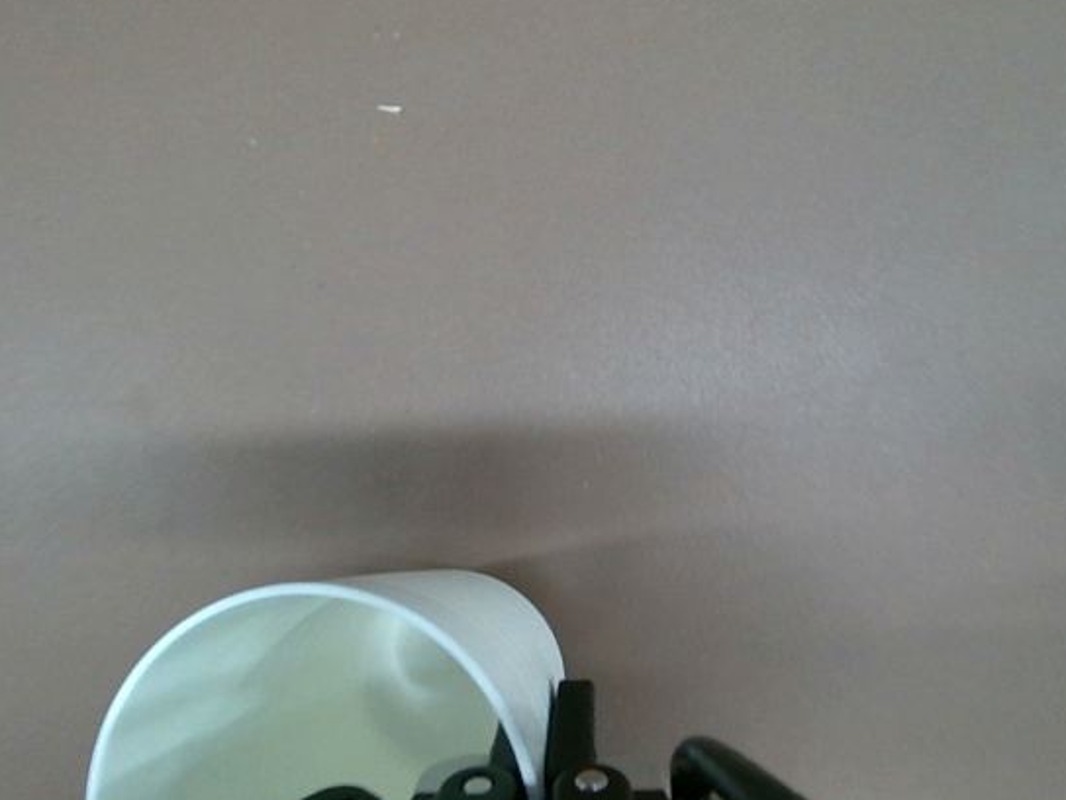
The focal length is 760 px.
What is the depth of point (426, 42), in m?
0.207
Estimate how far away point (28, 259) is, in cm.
21.2
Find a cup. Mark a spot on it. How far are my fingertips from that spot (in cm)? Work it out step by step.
Where the fingertips would meet: at (548, 720), depth ≈ 16.4 cm
Cup: at (373, 681), depth ≈ 19.6 cm
Forward = object depth - fingertip depth = 19.6 - 16.4 = 3.2 cm
Right of the fingertips ≈ -4.8 cm
Down from the fingertips ≈ 0.2 cm
Total distance = √(forward² + right² + down²) = √(3.2² + (-4.8)² + 0.2²) = 5.8 cm
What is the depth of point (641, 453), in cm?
20.7
